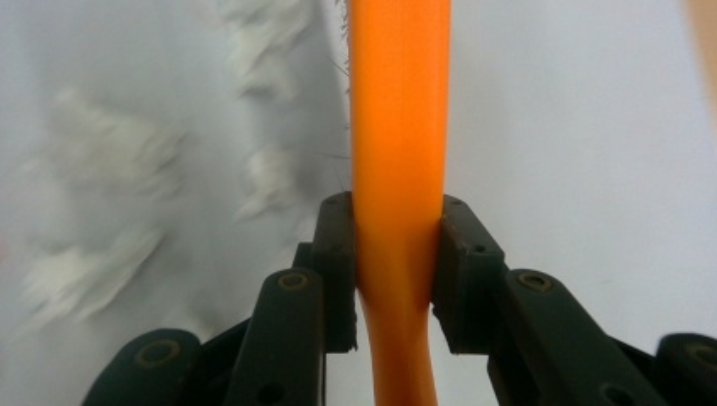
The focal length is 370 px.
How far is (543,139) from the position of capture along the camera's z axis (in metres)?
0.207

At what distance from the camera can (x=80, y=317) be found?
160 mm

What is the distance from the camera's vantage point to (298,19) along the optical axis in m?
0.186

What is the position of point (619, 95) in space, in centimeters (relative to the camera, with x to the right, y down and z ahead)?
(15.7, -6.4, 21.8)

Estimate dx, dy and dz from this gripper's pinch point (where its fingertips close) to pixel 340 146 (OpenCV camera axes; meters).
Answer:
(-0.017, -0.035, 0.073)

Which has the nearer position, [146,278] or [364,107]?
[364,107]

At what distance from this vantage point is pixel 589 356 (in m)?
0.053

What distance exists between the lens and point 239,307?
172 mm

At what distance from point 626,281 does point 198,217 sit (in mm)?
237

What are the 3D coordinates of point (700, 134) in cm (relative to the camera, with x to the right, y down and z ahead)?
(21.4, -4.2, 22.7)

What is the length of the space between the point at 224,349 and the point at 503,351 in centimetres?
5.3

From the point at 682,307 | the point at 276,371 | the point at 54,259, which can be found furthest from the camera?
the point at 682,307

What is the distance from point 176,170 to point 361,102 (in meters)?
0.122

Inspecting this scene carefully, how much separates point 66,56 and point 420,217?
7.12 inches

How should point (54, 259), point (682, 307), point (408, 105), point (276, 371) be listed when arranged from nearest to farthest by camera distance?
point (276, 371), point (408, 105), point (54, 259), point (682, 307)

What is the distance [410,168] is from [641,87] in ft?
0.720

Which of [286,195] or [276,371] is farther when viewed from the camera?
[286,195]

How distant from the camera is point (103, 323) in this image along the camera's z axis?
0.162 m

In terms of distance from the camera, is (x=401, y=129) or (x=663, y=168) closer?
(x=401, y=129)

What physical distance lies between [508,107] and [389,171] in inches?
5.85

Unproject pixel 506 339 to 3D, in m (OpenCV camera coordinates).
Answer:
(0.029, 0.027, 0.071)

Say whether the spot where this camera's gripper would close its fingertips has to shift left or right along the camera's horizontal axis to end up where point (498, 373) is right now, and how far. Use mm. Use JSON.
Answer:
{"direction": "right", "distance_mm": 20}

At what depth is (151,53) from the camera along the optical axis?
0.566 feet

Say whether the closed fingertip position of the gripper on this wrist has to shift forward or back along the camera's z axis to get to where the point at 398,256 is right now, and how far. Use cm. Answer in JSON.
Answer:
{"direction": "back", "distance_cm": 2.3}

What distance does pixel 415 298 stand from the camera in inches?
3.62

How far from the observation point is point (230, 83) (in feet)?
0.585

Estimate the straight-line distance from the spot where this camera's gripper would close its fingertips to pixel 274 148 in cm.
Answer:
9.0
